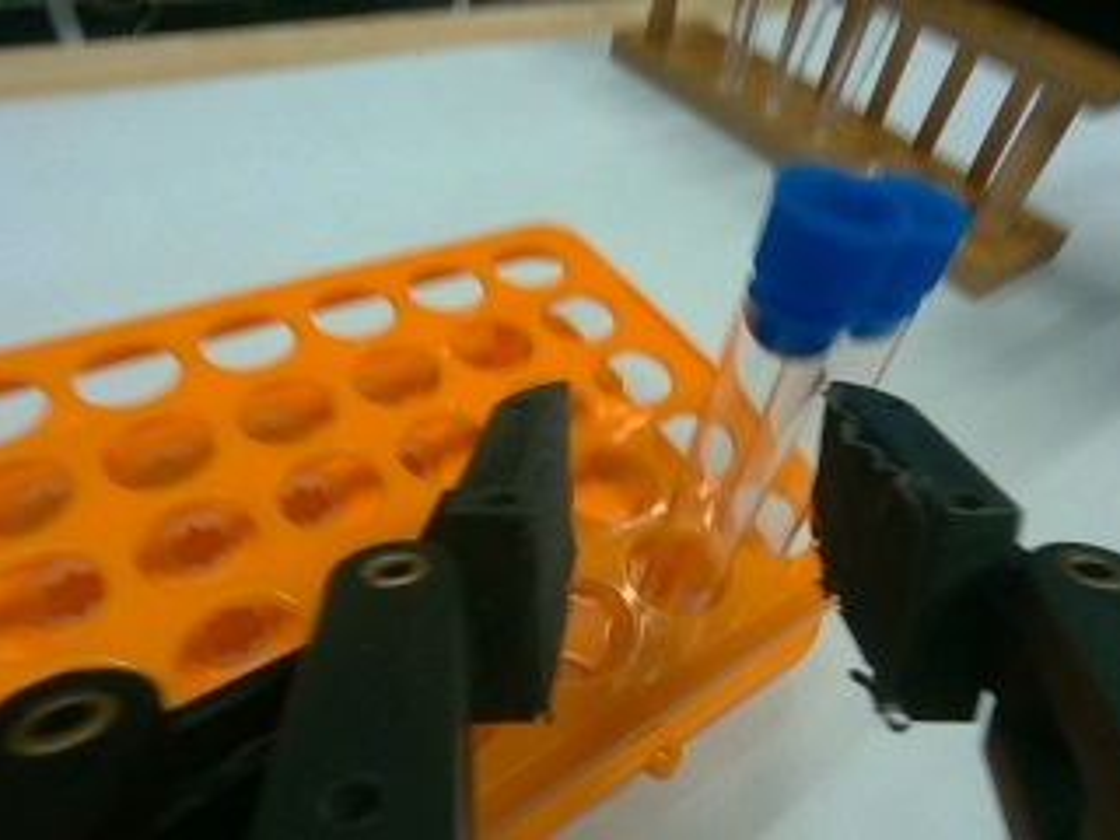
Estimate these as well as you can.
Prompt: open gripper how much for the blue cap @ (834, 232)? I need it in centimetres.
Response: The blue cap @ (834, 232): about 1.4 centimetres.

